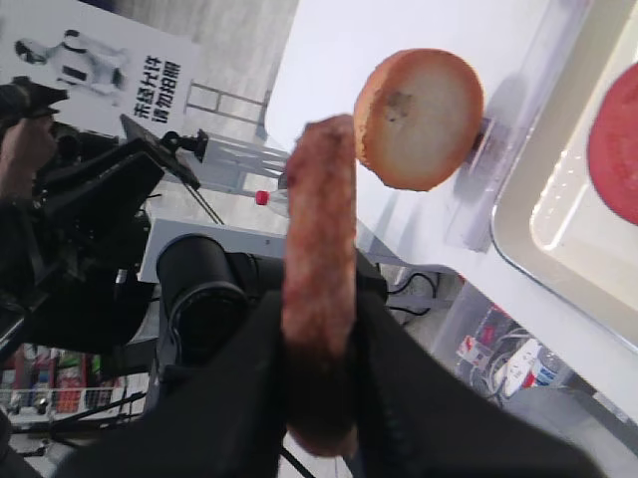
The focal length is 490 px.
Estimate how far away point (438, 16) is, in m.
0.415
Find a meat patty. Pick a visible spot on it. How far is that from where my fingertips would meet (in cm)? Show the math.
Where the fingertips would meet: pixel (321, 358), depth ≈ 11.9 cm
Meat patty: pixel (320, 314), depth ≈ 8.9 cm
Ahead = object depth - fingertip depth = 8.9 - 11.9 = -3.0 cm
Right of the fingertips ≈ 0.0 cm
Down from the fingertips ≈ -1.6 cm
Distance = √(ahead² + right² + down²) = √((-3.0)² + 0.0² + (-1.6)²) = 3.4 cm
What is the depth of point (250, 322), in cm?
10.0
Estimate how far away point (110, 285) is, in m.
0.966
